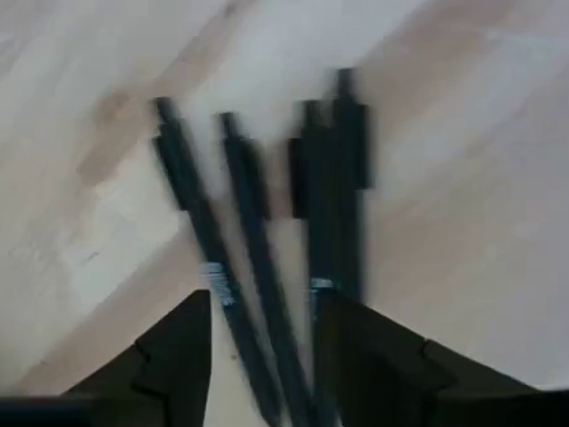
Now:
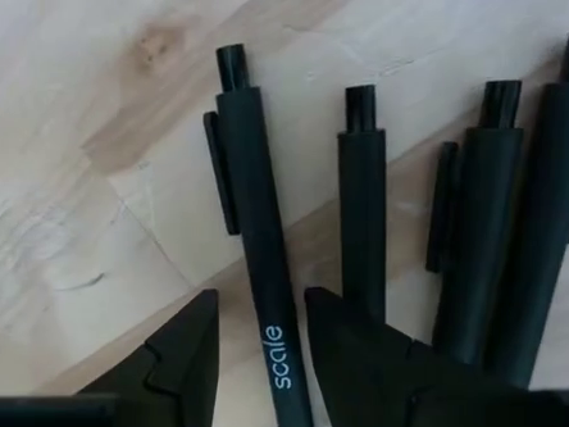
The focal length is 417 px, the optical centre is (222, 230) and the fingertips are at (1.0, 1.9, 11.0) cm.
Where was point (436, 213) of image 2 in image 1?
[290, 181]
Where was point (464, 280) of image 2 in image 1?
[315, 222]
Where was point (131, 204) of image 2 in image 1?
[110, 202]
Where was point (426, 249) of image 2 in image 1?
[291, 206]
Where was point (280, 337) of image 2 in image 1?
[220, 270]
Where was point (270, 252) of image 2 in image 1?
[205, 218]
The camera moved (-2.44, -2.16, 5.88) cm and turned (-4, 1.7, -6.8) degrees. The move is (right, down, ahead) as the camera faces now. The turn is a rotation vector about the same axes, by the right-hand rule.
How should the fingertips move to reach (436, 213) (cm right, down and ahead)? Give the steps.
In image 1: (290, 181)
Lens distortion: small
Without the rotation = (290, 181) rotated by (4, -1.7, 6.8) degrees = (285, 159)
Disparity in x = 285 - 436 = -151 px
Pixels from centre = 285 - 222 = 63 px
Depth = (focal length * move right - pixels from centre * move ahead) / disparity = (417 * (-2.44) - 63 * 5.88) / (-151) = (-1017.48 - 370.44) / (-151) = -1387.92 / (-151) = 9.2 cm
Right of the camera = (x - centre x) * depth / focal length = (436 - 222) * 9.2 / 417 = 4.7 cm
Down from the camera = (y - centre y) * depth / focal length = (213 - 230) * 9.2 / 417 = -0.4 cm
Offset = (right, down, depth) - fingertips = (4.7, -0.4, 9.2) - (1.0, 1.9, 11.0) = (3.7, -2.3, -1.8) cm
Would closing now pinch that exact spot? no
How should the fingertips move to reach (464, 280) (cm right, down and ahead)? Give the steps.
In image 1: (315, 222)
Lens distortion: small
Without the rotation = (315, 222) rotated by (4, -1.7, 6.8) degrees = (304, 203)
Disparity in x = 304 - 464 = -160 px
Pixels from centre = 304 - 222 = 82 px
Depth = (focal length * move right - pixels from centre * move ahead) / disparity = (417 * (-2.44) - 82 * 5.88) / (-160) = (-1017.48 - 482.16) / (-160) = -1499.64 / (-160) = 9.4 cm
Right of the camera = (x - centre x) * depth / focal length = (464 - 222) * 9.4 / 417 = 5.5 cm
Down from the camera = (y - centre y) * depth / focal length = (280 - 230) * 9.4 / 417 = 1.1 cm
Offset = (right, down, depth) - fingertips = (5.5, 1.1, 9.4) - (1.0, 1.9, 11.0) = (4.5, -0.8, -1.6) cm
Would closing now pinch that exact spot? maybe
